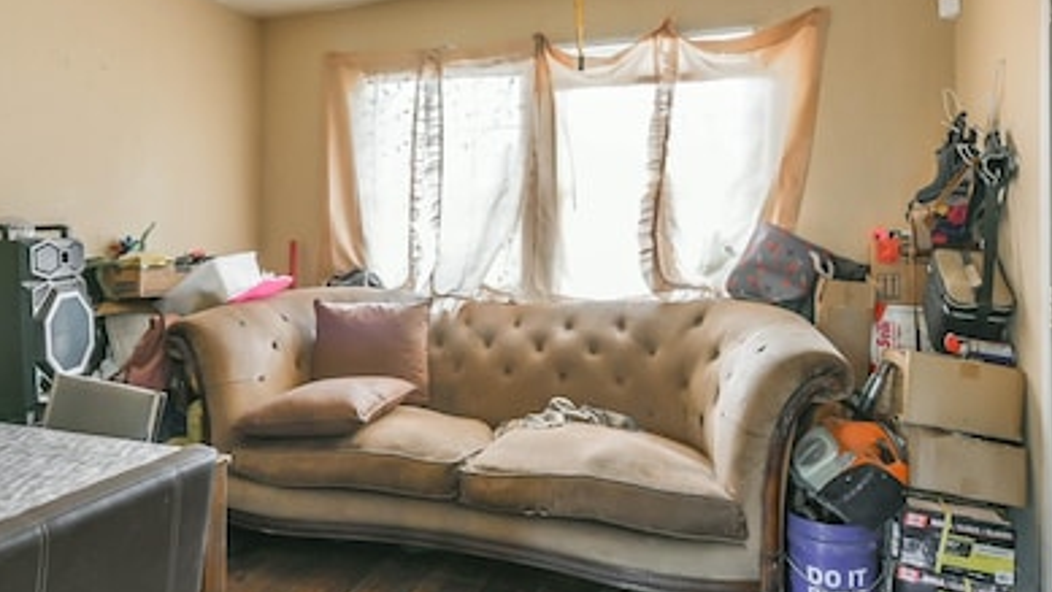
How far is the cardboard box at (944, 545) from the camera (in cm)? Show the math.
Edges: (890, 528), (1016, 549)
Actual size ≈ 35.7 cm
Apparent size = √((1016 - 890)² + (549 - 528)²) = 128 px
Focal length ≈ 650 px
Distance = focal length · actual size / apparent size = 650 · 35.7 / 128 = 181.3 cm
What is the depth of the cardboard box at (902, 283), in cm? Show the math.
Edges: (871, 280), (925, 280)
Actual size ≈ 21.2 cm
Apparent size = 925 - 871 = 54 px
Distance = focal length · actual size / apparent size = 650 · 21.2 / 54 = 255.2 cm
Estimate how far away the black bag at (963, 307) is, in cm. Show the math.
Edges: (943, 248), (943, 352)
Actual size ≈ 32.2 cm
Apparent size = 352 - 248 = 104 px
Distance = focal length · actual size / apparent size = 650 · 32.2 / 104 = 201.3 cm
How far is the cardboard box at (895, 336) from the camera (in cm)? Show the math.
Edges: (883, 304), (883, 358)
Actual size ≈ 19.1 cm
Apparent size = 358 - 304 = 54 px
Distance = focal length · actual size / apparent size = 650 · 19.1 / 54 = 229.9 cm
